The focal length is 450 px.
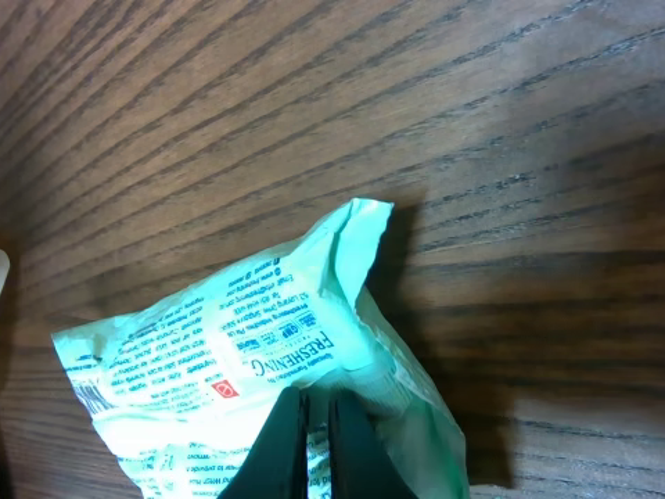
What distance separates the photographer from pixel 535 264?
0.292 feet

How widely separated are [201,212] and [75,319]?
0.276 feet

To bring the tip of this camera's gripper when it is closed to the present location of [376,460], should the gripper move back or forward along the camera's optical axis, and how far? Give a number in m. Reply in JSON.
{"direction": "back", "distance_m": 0.031}

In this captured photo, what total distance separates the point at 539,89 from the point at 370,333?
0.181 ft

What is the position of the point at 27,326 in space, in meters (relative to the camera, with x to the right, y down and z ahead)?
(-0.131, 0.033, 0.192)

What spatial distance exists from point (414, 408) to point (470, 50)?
0.071 meters

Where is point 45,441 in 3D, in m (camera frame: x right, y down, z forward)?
(-0.132, 0.088, 0.204)

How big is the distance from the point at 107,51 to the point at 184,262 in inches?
2.70

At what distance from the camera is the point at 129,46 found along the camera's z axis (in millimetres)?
131

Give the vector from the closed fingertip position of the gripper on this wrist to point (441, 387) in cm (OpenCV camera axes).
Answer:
(2.5, -0.2, 0.9)

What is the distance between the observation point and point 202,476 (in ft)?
0.379

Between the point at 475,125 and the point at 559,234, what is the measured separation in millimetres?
27

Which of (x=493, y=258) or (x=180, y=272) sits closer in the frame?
(x=493, y=258)

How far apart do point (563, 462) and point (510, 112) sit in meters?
0.073

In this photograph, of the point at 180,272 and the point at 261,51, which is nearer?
the point at 261,51

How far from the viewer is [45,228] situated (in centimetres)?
17.1

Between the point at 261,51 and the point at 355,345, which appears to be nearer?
the point at 355,345

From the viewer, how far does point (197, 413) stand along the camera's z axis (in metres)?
0.107

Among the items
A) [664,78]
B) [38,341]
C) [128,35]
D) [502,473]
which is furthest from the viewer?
[38,341]

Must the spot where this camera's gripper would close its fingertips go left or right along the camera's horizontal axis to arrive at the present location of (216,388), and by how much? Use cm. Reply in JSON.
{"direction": "left", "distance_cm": 2.6}

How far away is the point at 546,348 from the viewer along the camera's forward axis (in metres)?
0.091

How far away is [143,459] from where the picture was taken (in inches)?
4.96

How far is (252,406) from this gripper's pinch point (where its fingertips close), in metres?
0.018

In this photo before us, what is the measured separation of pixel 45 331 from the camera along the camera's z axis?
185 millimetres

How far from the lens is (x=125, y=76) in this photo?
13.4 cm

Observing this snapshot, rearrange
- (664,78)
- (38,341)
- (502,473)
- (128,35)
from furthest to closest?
1. (38,341)
2. (128,35)
3. (502,473)
4. (664,78)

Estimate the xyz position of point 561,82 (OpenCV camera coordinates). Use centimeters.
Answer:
(4.2, -3.0, 8.1)
